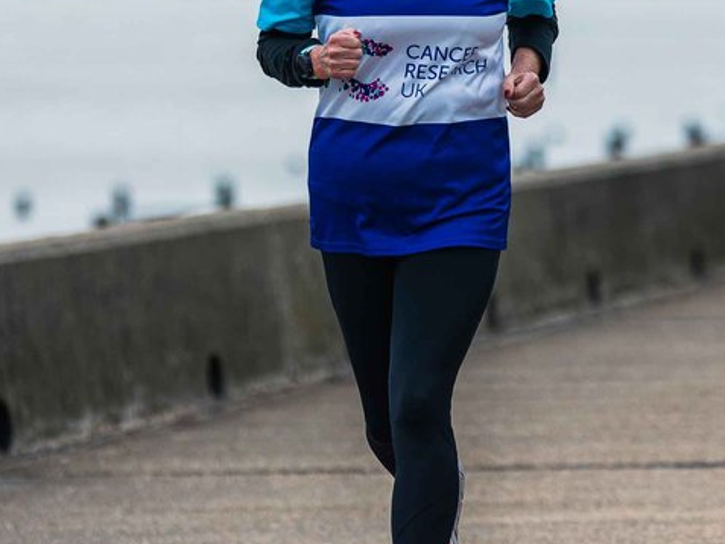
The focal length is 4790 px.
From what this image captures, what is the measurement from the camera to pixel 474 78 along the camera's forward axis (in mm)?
9888

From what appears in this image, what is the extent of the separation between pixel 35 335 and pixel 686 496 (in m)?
3.13

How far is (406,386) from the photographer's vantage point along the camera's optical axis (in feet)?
32.2

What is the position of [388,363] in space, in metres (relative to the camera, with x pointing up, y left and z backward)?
(-0.19, -0.05, -10.15)

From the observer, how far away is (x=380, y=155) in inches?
388

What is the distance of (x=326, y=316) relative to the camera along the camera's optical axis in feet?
66.4

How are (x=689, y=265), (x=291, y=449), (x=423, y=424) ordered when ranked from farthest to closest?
(x=689, y=265), (x=291, y=449), (x=423, y=424)

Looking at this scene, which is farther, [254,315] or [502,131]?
[254,315]

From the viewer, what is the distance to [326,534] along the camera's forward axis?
536 inches

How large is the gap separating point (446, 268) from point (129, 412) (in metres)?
7.83

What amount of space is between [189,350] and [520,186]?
5.35 m

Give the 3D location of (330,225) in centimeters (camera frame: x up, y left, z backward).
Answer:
(10, 7, -1000)

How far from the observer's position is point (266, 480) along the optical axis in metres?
15.4

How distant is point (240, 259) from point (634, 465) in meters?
3.90

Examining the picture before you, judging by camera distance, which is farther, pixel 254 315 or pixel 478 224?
pixel 254 315

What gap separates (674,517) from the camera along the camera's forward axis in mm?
13858

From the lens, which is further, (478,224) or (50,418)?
(50,418)

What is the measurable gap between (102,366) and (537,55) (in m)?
7.54

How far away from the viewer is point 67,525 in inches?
554

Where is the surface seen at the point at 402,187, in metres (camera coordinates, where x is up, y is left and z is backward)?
(0.17, -0.08, -9.85)

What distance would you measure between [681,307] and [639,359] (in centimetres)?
378

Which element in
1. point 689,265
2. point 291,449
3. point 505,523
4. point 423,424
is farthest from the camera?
point 689,265

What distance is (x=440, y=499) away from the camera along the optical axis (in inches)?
390
